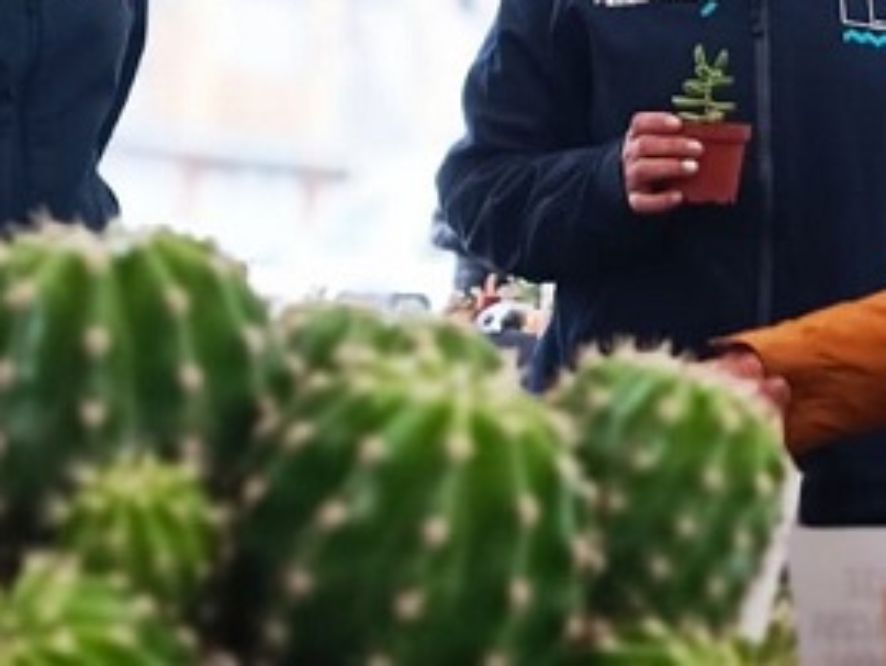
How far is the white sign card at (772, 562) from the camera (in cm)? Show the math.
Edge pixels: (794, 465), (749, 641)
Real size ~ 6.8 cm
Size in pixels = sqrt((794 - 749)**2 + (641 - 465)**2) = 182 px
Focal length ~ 2130 px
Depth = focal length * real size / size in pixels = 2130 * 6.8 / 182 = 79.6 cm
